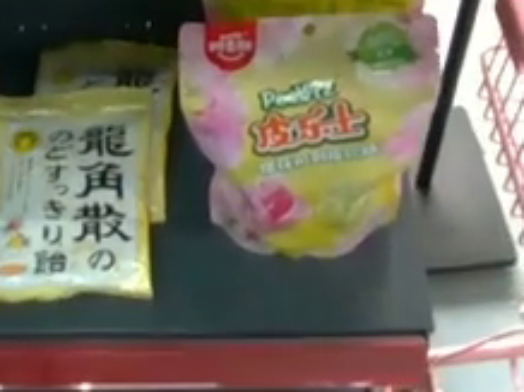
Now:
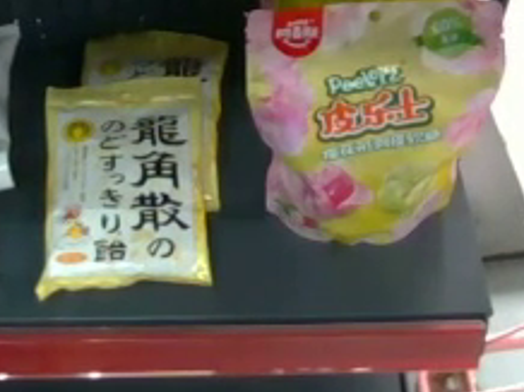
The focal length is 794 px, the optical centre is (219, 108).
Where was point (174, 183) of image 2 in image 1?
[118, 195]
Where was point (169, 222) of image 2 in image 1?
[111, 234]
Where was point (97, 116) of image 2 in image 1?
[45, 126]
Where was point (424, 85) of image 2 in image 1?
[359, 99]
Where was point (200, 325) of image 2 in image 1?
[141, 339]
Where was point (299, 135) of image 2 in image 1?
[234, 149]
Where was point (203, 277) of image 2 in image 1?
[143, 290]
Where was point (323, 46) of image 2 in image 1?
[256, 60]
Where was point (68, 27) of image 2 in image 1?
[19, 36]
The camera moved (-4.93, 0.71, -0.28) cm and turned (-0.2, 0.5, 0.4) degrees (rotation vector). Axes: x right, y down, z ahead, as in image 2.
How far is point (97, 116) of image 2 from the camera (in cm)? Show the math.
Same point in image 1: (45, 126)
Lens distortion: small
Without the rotation = (45, 126) rotated by (0.2, -0.5, -0.4) degrees = (38, 125)
Disparity in x = 38 - 97 = -59 px
Pixels from centre = 38 - 219 = -181 px
Depth = (focal length · move right - pixels from centre · move ahead) / disparity = (794 · (-4.93) - (-181) · (-0.28)) / (-59) = (-3914.42 - 50.68) / (-59) = -3965.1 / (-59) = 67.2 cm
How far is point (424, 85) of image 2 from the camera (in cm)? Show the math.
Same point in image 1: (359, 99)
Lens distortion: small
Without the rotation = (359, 99) rotated by (0.2, -0.5, -0.4) degrees = (352, 95)
Disparity in x = 352 - 424 = -72 px
Pixels from centre = 352 - 219 = 133 px
Depth = (focal length · move right - pixels from centre · move ahead) / disparity = (794 · (-4.93) - 133 · (-0.28)) / (-72) = (-3914.42 - (-37.24)) / (-72) = -3877.18 / (-72) = 53.8 cm
